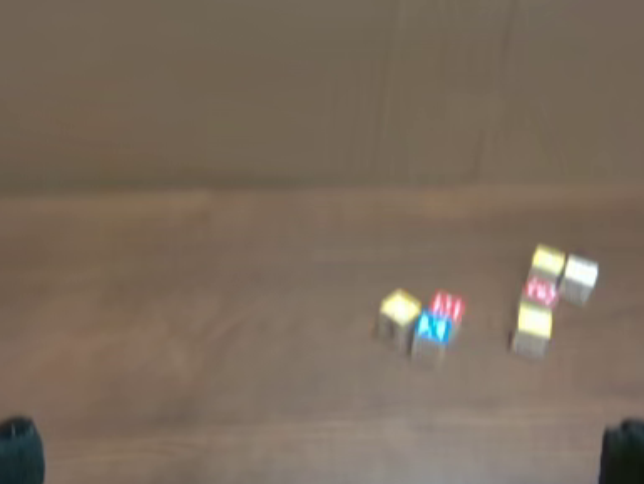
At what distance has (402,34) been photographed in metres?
0.65

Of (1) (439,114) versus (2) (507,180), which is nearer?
(1) (439,114)

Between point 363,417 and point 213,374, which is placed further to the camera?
point 213,374

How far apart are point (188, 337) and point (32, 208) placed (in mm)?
322

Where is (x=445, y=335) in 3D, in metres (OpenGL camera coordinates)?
(0.113, -0.086, -0.497)

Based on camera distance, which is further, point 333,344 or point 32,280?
point 32,280

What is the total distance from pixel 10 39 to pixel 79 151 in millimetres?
151

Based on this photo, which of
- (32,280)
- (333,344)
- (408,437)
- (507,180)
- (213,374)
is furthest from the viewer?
(507,180)

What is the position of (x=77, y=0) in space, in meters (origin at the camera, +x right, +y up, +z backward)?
(-0.273, 0.269, -0.606)

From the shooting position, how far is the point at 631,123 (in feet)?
2.46

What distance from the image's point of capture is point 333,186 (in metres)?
0.75

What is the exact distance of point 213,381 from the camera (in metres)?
0.48

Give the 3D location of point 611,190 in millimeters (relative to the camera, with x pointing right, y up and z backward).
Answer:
(408, 73, -768)

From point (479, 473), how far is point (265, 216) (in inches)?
15.59

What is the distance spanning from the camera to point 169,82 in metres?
0.67

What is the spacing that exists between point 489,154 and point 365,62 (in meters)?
0.22

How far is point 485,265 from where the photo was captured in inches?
24.73

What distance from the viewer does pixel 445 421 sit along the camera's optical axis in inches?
18.07

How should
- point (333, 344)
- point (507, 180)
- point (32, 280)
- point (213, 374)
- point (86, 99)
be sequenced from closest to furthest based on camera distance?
point (213, 374) < point (333, 344) < point (32, 280) < point (86, 99) < point (507, 180)

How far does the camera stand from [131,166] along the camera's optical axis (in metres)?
0.73

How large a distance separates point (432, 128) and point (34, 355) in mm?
540

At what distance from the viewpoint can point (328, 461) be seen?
1.401 ft

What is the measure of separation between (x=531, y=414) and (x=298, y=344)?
0.714ft
